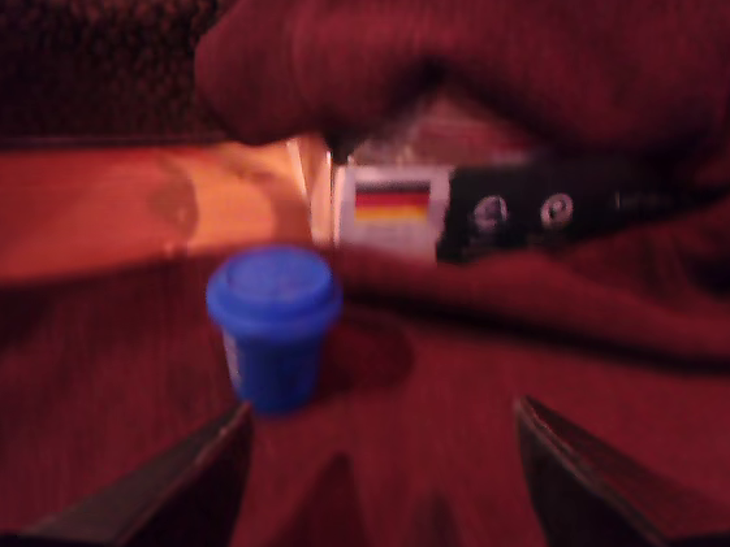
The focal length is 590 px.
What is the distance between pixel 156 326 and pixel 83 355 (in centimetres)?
2.3

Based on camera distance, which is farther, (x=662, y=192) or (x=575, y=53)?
(x=662, y=192)

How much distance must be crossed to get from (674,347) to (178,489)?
0.168 meters

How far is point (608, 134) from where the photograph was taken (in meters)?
0.181

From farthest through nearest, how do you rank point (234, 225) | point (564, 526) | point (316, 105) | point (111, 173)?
point (111, 173) → point (234, 225) → point (316, 105) → point (564, 526)

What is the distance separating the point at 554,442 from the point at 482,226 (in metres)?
0.123

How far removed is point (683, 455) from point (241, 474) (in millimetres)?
125

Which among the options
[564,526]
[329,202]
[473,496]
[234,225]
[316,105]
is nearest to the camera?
[564,526]

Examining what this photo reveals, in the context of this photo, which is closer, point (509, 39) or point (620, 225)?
point (509, 39)

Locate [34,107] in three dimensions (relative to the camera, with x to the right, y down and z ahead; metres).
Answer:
(-0.162, -0.081, 0.289)

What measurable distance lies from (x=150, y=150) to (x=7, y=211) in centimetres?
8.1

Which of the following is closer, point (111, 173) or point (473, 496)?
point (473, 496)

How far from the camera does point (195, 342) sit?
0.612 feet

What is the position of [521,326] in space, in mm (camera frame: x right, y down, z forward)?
(53, 18, 199)

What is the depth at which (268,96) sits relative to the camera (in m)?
0.196

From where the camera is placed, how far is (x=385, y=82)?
16.1 cm

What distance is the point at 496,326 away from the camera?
0.203 meters

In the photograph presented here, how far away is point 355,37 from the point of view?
0.539ft

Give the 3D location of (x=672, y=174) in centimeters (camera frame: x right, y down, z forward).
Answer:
(10.7, -3.5, 20.9)

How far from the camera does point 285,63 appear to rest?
18.3 cm

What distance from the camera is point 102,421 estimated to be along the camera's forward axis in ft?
0.520

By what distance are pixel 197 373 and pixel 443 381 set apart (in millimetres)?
76

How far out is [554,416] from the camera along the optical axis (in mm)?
116
